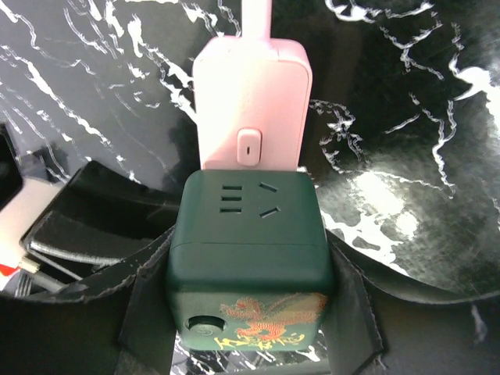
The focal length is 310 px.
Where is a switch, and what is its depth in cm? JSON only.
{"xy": [248, 146], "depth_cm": 12.9}
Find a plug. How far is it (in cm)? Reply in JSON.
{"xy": [251, 271], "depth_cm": 9.7}
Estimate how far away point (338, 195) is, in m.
0.18
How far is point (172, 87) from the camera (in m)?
0.20
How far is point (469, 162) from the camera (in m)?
0.14
